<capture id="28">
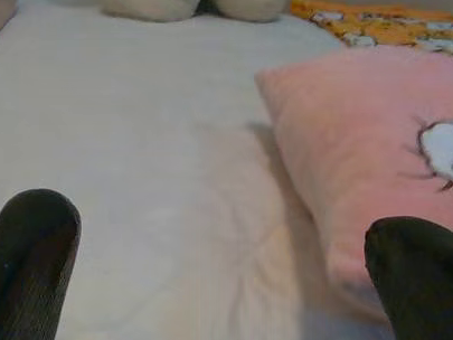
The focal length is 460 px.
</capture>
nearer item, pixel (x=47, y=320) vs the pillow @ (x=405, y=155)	pixel (x=47, y=320)
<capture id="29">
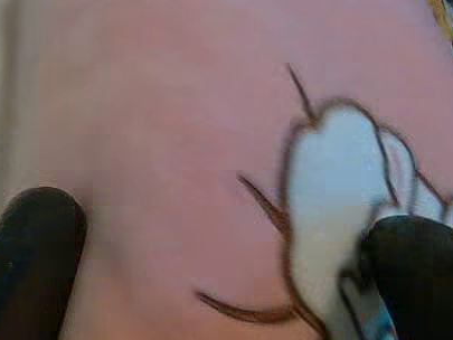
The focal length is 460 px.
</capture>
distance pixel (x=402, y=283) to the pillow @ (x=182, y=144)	0.05 meters
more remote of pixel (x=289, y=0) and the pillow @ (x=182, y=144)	pixel (x=289, y=0)
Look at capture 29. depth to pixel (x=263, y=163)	0.10 meters
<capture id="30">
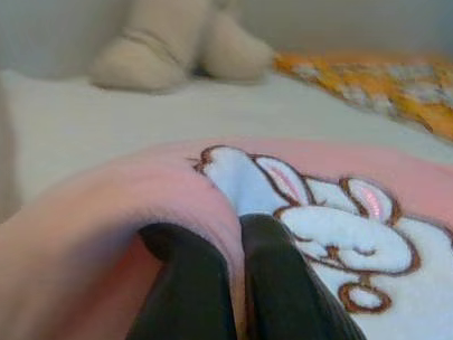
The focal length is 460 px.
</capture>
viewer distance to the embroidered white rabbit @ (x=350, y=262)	0.12 meters
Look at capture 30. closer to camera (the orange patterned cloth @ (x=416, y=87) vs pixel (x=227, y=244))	pixel (x=227, y=244)
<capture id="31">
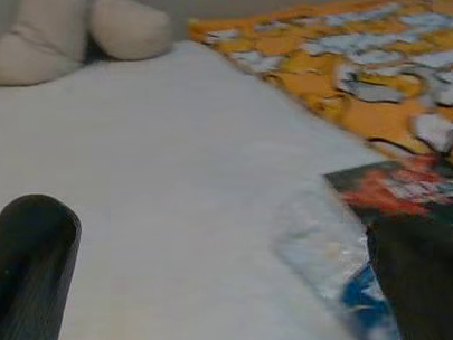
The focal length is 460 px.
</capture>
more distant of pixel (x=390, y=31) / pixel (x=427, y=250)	pixel (x=390, y=31)
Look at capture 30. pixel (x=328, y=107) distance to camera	1.10 meters
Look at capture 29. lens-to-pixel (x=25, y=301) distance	0.07 meters
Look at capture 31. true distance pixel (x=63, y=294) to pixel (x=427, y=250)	0.07 meters
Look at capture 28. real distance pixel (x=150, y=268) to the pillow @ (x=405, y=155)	0.20 meters
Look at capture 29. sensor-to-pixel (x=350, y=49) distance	0.14 meters
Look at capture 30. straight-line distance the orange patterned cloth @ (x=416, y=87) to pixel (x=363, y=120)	0.36 meters
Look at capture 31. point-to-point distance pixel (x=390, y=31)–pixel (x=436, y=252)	1.09 meters
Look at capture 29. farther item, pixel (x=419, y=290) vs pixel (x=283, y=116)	pixel (x=283, y=116)
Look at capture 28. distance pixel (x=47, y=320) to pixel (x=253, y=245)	0.33 meters
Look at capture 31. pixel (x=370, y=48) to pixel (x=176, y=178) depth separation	0.38 meters
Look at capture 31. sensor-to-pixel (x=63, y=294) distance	0.09 meters
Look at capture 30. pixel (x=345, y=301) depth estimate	0.10 meters
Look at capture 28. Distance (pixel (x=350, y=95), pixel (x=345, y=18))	1.01 meters
